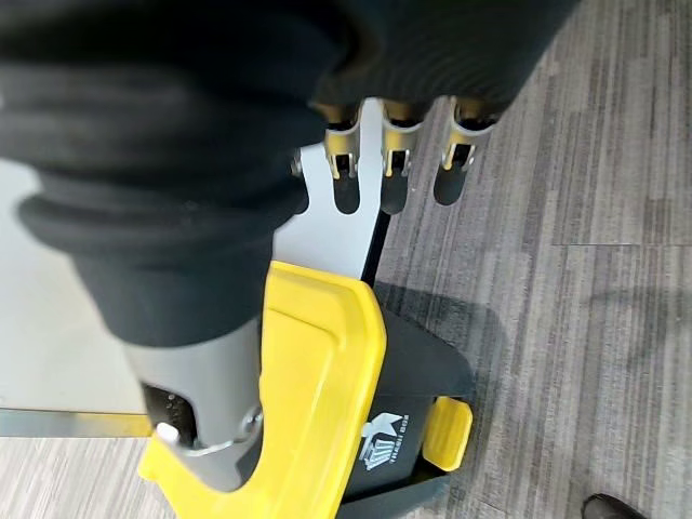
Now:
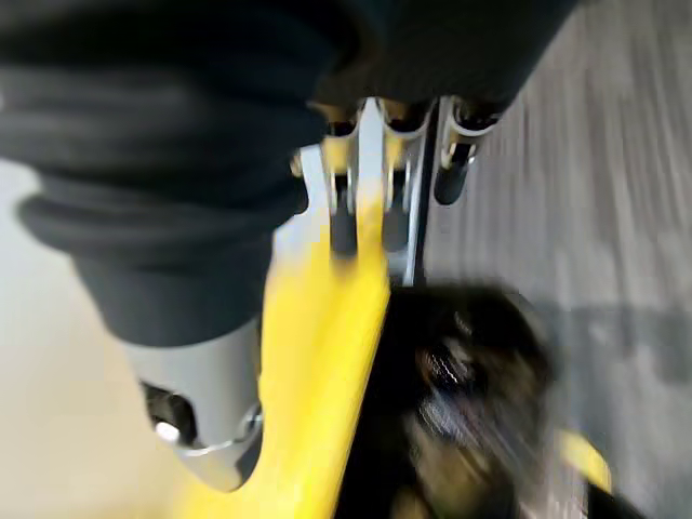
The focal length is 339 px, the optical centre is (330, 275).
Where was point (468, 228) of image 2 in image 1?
[426, 241]
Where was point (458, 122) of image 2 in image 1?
on the gripper
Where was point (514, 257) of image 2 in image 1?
[457, 273]
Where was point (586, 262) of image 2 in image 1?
[514, 285]
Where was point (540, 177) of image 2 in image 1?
[492, 202]
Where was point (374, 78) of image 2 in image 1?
on the gripper
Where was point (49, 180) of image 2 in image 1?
on the gripper
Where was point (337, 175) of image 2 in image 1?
on the gripper
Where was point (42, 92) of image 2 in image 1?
on the gripper
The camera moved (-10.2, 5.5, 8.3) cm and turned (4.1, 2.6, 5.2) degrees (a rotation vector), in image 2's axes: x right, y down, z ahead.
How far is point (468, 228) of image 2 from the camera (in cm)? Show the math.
In image 1: (426, 241)
Lens distortion: small
Without the rotation = (426, 241) rotated by (-4.1, -2.6, -5.2) degrees = (407, 258)
Parallax in x = 407 - 468 = -61 px
Pixels from centre = 407 - 330 = 77 px
Depth = (focal length · move right - pixels from centre · move ahead) / parallax = (339 · (-10.2) - 77 · 8.3) / (-61) = (-3457.8 - 639.1) / (-61) = -4096.9 / (-61) = 67.2 cm
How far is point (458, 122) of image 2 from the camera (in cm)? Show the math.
In image 1: it moves with the camera, so can't triangulate
Depth ≈ 10.5 cm
